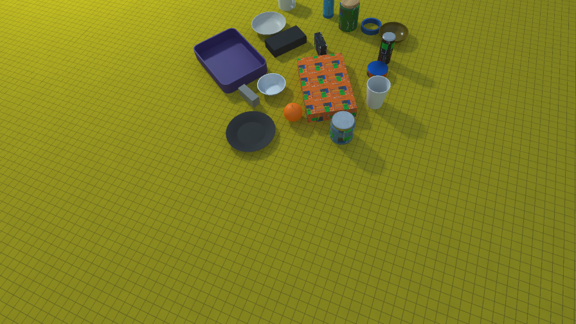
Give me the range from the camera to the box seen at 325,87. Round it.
Approximately 1.4 m

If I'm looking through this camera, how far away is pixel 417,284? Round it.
Approximately 1.0 m

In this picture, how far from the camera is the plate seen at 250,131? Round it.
Approximately 1.3 m

